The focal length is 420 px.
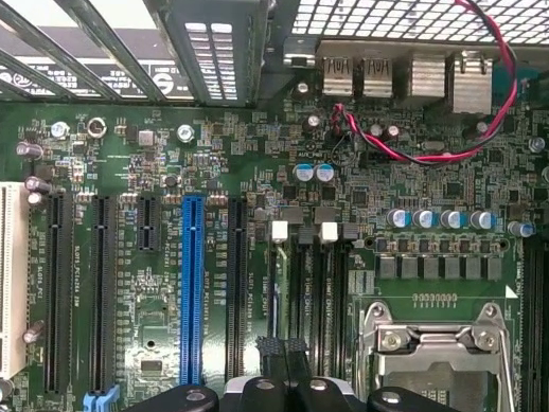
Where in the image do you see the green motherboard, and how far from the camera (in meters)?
(145,159), 0.194 meters

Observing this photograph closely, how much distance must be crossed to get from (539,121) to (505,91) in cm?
2.5

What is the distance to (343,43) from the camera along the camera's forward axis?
0.17 m

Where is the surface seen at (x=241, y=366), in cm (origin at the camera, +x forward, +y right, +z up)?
(19.7, -1.6, -7.6)

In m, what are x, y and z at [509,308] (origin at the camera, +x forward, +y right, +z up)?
(0.208, 0.115, -0.050)

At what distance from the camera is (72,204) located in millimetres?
192

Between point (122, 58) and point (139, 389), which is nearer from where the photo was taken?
point (122, 58)

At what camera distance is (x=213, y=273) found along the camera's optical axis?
0.20 meters

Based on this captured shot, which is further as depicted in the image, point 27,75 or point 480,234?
point 480,234

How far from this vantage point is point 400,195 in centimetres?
20.3

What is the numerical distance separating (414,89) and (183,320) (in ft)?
0.47

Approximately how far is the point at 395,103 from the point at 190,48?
10.9 centimetres

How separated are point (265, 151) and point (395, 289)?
91mm

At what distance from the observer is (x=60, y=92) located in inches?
6.98

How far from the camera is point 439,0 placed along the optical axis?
13.1cm

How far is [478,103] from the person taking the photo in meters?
0.17

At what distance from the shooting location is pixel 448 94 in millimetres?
177

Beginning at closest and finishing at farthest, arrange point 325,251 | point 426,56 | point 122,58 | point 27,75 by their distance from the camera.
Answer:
1. point 122,58
2. point 27,75
3. point 426,56
4. point 325,251
